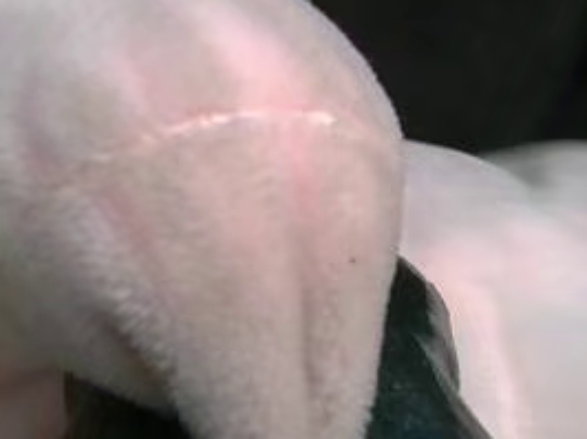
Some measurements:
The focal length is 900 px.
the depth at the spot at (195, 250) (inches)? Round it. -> Close to 2 inches.
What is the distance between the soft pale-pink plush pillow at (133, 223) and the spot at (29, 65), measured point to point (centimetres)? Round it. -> I'd say 2 centimetres.
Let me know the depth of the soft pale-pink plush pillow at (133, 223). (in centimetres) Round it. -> The camera is 6 centimetres from the soft pale-pink plush pillow at (133, 223).
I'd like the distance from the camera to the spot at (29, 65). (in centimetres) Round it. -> Maybe 7 centimetres.
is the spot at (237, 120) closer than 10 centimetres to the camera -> yep
